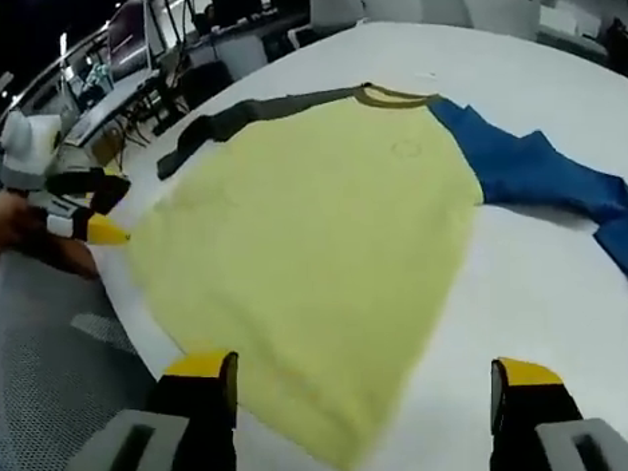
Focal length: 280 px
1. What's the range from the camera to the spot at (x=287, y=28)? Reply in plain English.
About 1.794 m from the camera.
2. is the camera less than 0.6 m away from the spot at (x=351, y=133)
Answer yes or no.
yes
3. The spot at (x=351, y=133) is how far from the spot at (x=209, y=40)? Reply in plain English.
approx 2.531 m
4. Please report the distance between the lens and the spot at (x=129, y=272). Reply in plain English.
About 0.289 m.
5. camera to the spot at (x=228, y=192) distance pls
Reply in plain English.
About 0.322 m.
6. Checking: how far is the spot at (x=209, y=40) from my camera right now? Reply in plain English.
1.983 m or so.
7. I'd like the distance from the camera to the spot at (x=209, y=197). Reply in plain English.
Looks like 0.327 m.
